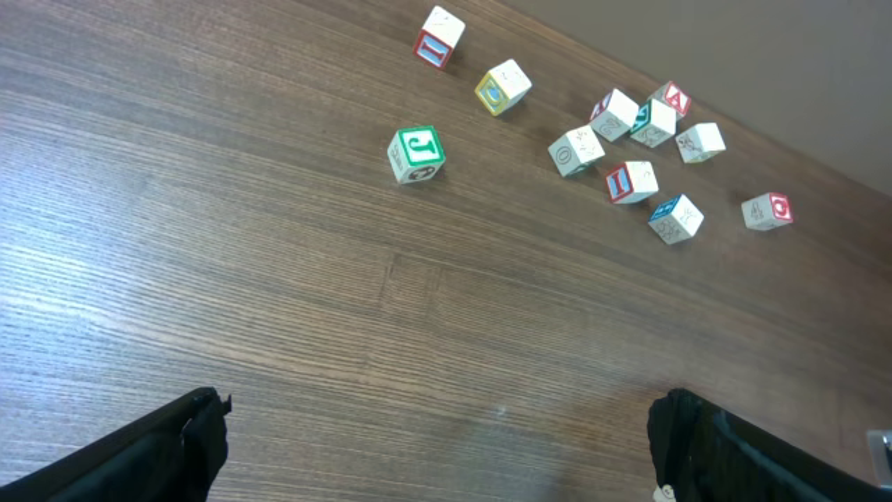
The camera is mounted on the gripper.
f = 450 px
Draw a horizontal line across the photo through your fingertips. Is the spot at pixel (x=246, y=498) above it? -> No.
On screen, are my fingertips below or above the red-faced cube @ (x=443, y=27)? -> The fingertips appear below the red-faced cube @ (x=443, y=27) in the photo.
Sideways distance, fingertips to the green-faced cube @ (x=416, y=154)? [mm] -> 22 millimetres to the left or so.
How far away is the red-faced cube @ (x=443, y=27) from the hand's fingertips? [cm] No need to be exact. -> Roughly 35 centimetres.
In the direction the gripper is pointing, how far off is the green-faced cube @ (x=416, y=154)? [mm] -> Something like 249 millimetres.
